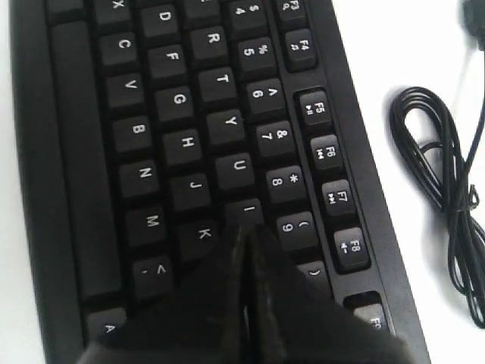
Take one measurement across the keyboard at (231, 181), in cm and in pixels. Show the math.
Real size ≈ 14.6 cm
Endpoints: (22, 182), (379, 181)
Apparent size = √((379 - 22)² + (182 - 181)²) = 357 px
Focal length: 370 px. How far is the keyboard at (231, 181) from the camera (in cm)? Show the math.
Depth = focal length × real size / apparent size = 370 × 14.6 / 357 = 15.1 cm
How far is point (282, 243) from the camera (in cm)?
14.4
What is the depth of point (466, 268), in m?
0.161
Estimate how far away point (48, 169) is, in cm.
15.3
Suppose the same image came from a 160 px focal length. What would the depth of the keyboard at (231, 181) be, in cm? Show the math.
Depth = focal length × real size / apparent size = 160 × 14.6 / 357 = 6.5 cm
